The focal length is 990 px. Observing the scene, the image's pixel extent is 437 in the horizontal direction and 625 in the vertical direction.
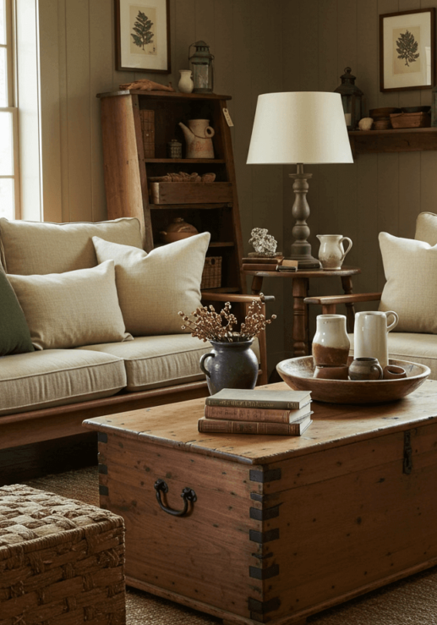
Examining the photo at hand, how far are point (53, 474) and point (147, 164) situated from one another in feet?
6.40

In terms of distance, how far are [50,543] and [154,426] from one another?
2.12ft

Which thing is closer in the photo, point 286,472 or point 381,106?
point 286,472

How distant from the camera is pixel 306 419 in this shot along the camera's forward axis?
2.66 meters

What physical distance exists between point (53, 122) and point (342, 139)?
4.82 ft

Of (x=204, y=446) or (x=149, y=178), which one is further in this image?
(x=149, y=178)

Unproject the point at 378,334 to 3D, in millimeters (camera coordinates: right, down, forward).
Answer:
(488, 67, 3022)

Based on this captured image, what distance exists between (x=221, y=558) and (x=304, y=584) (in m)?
0.22

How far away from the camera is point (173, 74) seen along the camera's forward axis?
5557mm

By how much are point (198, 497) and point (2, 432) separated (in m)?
1.27

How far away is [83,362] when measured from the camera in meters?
3.84

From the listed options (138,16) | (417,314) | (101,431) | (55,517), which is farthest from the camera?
(138,16)

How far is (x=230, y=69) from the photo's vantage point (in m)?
5.84

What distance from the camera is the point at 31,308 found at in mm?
4063

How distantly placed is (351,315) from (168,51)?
5.84ft

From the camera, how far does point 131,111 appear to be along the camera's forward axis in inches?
197

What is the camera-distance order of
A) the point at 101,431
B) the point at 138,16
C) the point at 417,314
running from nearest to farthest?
the point at 101,431, the point at 417,314, the point at 138,16

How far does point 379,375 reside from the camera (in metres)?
2.93

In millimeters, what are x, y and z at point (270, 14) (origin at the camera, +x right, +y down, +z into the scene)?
(316, -1827, 6043)

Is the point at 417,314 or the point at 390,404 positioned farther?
the point at 417,314

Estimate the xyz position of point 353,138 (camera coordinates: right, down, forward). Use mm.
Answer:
(778, -1002, 5665)

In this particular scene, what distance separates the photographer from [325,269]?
16.6 ft

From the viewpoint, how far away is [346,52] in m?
5.76
